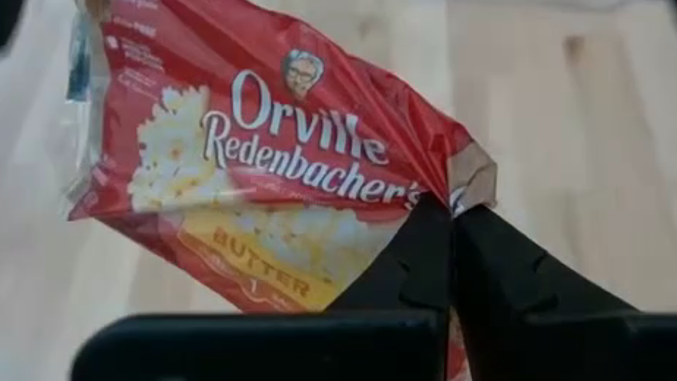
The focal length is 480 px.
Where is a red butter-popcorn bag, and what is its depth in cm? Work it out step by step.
Location: (265, 157)
Opposite edges: (178, 265), (308, 25)
Size in the image = √((308 - 178)² + (265 - 25)²) = 273 px
Physical size ≈ 7.3 cm
Depth = focal length · physical size / size in the image = 480 · 7.3 / 273 = 12.8 cm
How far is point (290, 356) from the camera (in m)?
0.036
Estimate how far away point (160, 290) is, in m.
0.328
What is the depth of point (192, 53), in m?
0.128
